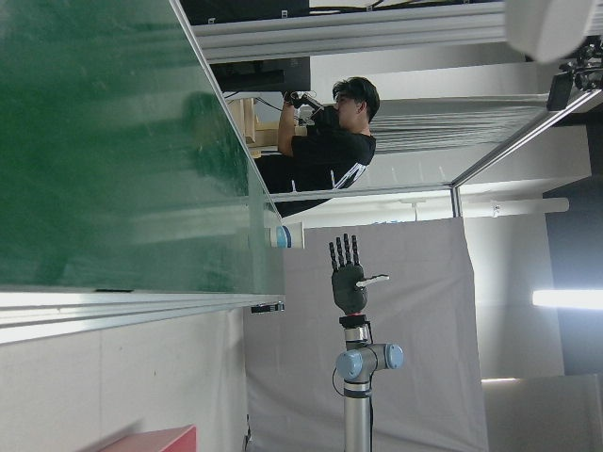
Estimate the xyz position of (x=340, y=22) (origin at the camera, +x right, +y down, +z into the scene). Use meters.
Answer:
(0.057, -0.307, 0.656)

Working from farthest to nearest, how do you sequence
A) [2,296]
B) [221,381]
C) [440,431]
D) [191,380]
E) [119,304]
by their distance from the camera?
[440,431]
[221,381]
[191,380]
[119,304]
[2,296]

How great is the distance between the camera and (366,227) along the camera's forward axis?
182.1cm

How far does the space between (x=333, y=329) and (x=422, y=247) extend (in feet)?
1.63

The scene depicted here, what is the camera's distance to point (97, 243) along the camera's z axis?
0.721 feet

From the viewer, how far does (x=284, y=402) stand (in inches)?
68.37

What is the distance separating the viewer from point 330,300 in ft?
5.82

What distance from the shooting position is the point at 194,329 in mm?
1083

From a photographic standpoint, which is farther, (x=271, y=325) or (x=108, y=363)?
(x=271, y=325)

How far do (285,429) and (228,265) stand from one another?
138.3 cm

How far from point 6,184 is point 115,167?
89mm

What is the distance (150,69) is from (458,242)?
1.66m

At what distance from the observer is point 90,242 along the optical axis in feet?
0.70

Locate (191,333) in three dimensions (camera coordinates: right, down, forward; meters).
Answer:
(-0.269, 0.263, 1.054)

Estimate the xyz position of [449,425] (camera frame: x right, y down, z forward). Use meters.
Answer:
(0.575, 0.781, 1.697)

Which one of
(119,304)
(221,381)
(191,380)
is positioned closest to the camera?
(119,304)

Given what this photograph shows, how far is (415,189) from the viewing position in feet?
6.04

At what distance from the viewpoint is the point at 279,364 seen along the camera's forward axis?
1756mm

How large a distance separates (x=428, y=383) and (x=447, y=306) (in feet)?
1.03

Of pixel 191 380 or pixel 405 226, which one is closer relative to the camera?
pixel 191 380

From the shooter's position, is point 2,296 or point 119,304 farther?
point 119,304

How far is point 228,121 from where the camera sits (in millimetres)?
642

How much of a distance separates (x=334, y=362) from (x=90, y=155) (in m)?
1.65
